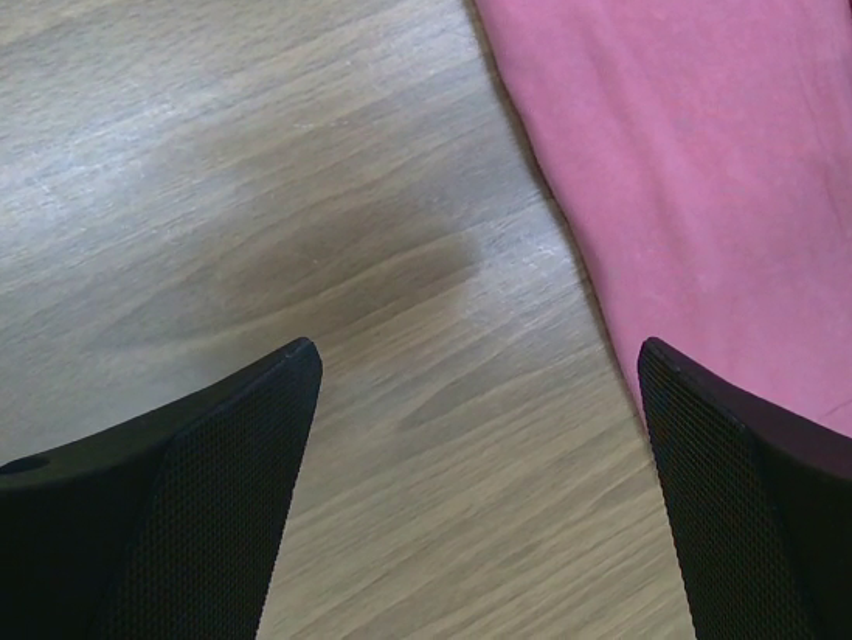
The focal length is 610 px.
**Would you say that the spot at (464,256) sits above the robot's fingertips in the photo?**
yes

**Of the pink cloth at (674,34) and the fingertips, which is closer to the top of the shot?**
the pink cloth at (674,34)

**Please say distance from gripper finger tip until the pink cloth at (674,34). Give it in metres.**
0.138 m

